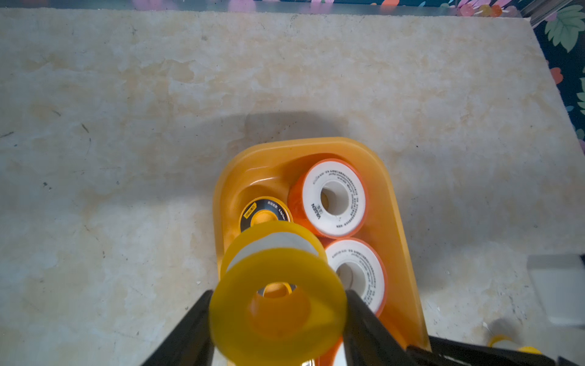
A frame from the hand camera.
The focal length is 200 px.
What's the distance to the all-yellow spool at (x=234, y=304) from the camera position, in centimetres? Leave out the unit. -> 7.5
What's the distance to the point at (x=438, y=297) from the camera position, in centimetres? Leave out the unit. -> 25.4
What's the distance to the point at (x=391, y=166) from the camera position, in centimetres? Leave out the unit. -> 27.6
What's the distance to the point at (x=504, y=234) from the camera position, in centimetres? Leave out the unit. -> 29.2
